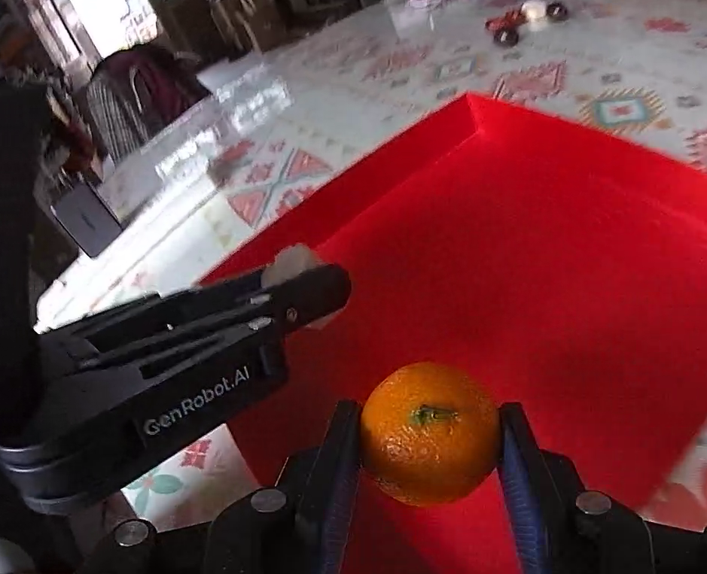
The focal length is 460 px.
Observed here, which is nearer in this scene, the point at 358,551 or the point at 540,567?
the point at 540,567

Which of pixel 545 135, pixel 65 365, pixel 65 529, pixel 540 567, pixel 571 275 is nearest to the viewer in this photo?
pixel 540 567

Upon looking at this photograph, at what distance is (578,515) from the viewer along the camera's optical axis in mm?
67

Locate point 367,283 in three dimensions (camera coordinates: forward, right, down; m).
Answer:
(0.248, 0.007, -0.002)

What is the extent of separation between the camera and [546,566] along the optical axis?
61 mm

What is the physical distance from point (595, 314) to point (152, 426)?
0.174 meters

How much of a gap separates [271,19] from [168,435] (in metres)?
4.421

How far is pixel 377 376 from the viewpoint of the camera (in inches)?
8.10

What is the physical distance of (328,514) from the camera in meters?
0.077

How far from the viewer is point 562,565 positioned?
2.35 inches

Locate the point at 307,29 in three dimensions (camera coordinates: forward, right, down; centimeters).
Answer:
(358.1, -47.0, -222.9)

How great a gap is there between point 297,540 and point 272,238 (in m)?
0.212

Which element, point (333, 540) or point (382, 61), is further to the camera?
point (382, 61)

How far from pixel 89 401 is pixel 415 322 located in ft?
0.506

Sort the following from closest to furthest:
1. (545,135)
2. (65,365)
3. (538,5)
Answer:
1. (65,365)
2. (545,135)
3. (538,5)

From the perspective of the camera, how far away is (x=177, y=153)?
1.810 feet

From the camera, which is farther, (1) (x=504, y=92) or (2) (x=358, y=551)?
(1) (x=504, y=92)

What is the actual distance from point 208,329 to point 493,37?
423mm

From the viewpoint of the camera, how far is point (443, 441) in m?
0.098

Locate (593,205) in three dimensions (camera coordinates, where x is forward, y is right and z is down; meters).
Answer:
(0.221, 0.127, -0.045)

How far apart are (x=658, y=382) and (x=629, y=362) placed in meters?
0.015

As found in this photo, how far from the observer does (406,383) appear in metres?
0.109

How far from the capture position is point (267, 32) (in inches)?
147.44
